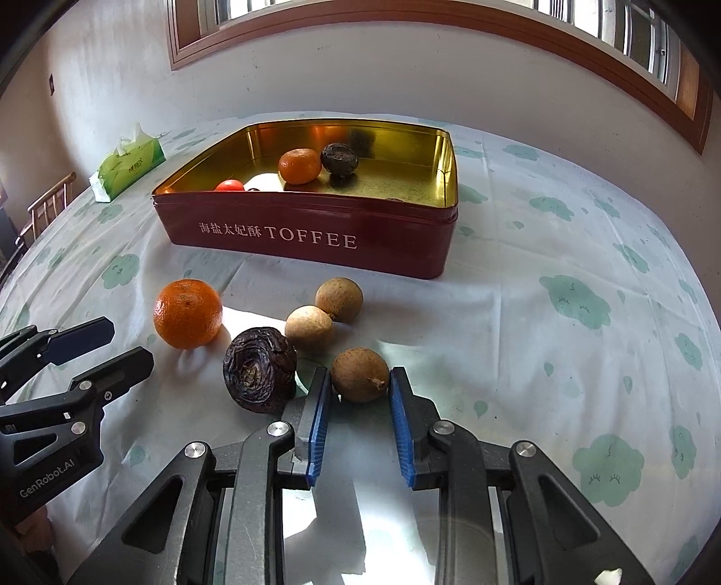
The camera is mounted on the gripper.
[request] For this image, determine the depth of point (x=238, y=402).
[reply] ~4.3 in.
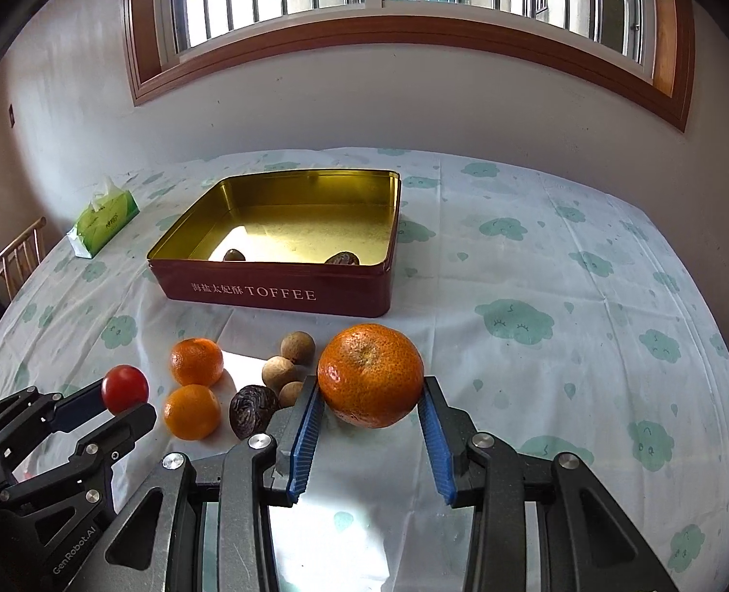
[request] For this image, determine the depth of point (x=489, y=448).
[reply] ~2.8 in.
